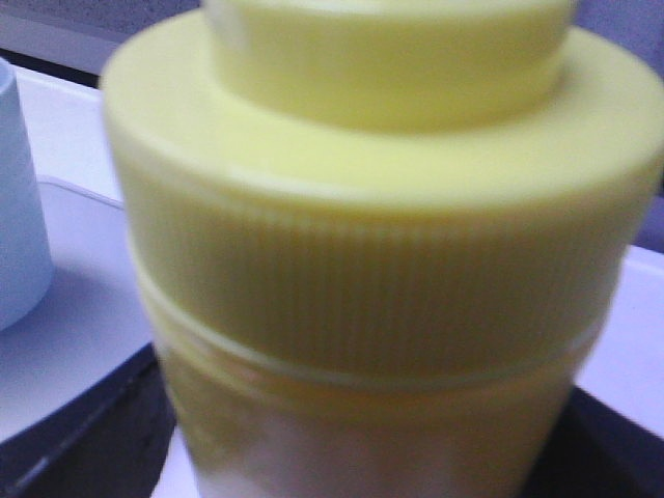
**Range to the cup located at (26, 265)?
Options: 18.2 cm | 12.2 cm | 8.2 cm | 27.2 cm**
18.2 cm

**how far to strafe and how far to raise or lower to aim at the bottle located at (388, 196)
Options: 0.6 cm to the right, then 5.0 cm down | 0.6 cm to the right, then 5.0 cm up**
0.6 cm to the right, then 5.0 cm up

**how much do we shift the wrist sideways to center the fingers on the cup located at (26, 265)
Options: 11.0 cm to the left | 11.0 cm to the right**
11.0 cm to the left

